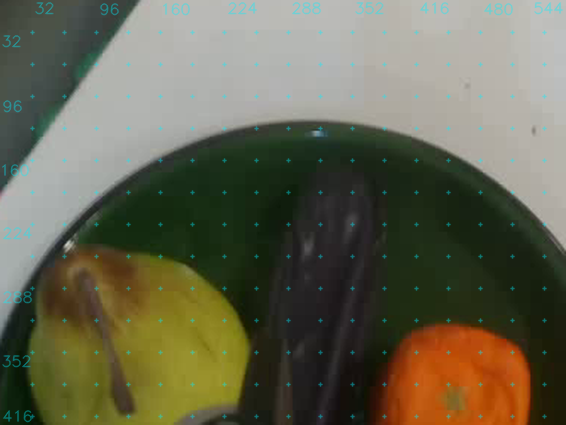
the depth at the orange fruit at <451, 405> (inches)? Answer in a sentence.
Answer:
The depth is 12.1in.
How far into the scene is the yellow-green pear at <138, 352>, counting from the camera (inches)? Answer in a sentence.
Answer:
It's about 10.6in away.
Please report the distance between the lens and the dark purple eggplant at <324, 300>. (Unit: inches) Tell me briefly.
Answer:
Roughly 13.0in from the viewpoint.
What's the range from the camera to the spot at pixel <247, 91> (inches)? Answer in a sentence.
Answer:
The depth is 15.7in.
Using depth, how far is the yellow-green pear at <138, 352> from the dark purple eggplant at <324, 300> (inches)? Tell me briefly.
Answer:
About 3.4in, straight-line.
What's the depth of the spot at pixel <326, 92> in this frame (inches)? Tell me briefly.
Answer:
15.7in.
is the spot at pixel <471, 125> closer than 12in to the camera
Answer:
no
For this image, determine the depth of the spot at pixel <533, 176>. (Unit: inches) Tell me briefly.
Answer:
15.1in.
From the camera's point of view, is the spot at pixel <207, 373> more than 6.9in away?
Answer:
yes
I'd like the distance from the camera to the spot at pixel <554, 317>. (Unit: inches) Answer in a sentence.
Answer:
Its depth is about 13.4in.
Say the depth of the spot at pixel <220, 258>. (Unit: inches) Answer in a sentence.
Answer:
It's about 14.3in away.
